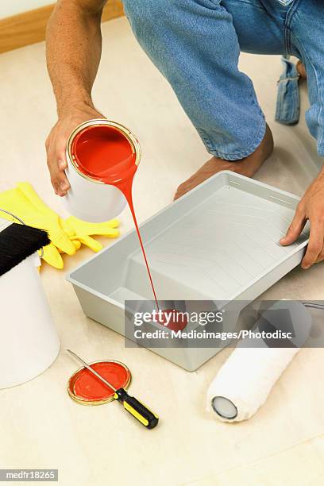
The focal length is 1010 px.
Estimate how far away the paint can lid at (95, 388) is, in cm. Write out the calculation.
Edge pixels: (67, 390), (131, 375)
Real size parallel to the image plane ≈ 11.2 cm
Apparent size = √((131 − 67)² + (390 − 375)²) = 66 px
Depth = focal length × real size / apparent size = 1010 × 11.2 / 66 = 171.4 cm
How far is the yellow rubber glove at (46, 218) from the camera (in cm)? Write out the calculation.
Edge pixels: (22, 183), (74, 254)
Real size parallel to the image plane ≈ 18.6 cm
Apparent size = √((74 − 22)² + (254 − 183)²) = 88 px
Depth = focal length × real size / apparent size = 1010 × 18.6 / 88 = 213.5 cm
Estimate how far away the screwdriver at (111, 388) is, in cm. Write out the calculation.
Edge pixels: (67, 384), (158, 418)
Real size parallel to the image plane ≈ 15.9 cm
Apparent size = √((158 − 67)² + (418 − 384)²) = 97 px
Depth = focal length × real size / apparent size = 1010 × 15.9 / 97 = 165.6 cm
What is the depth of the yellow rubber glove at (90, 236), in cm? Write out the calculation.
Edge pixels: (62, 226), (119, 231)
Real size parallel to the image plane ≈ 11.9 cm
Apparent size = √((119 − 62)² + (231 − 226)²) = 57 px
Depth = focal length × real size / apparent size = 1010 × 11.9 / 57 = 210.9 cm
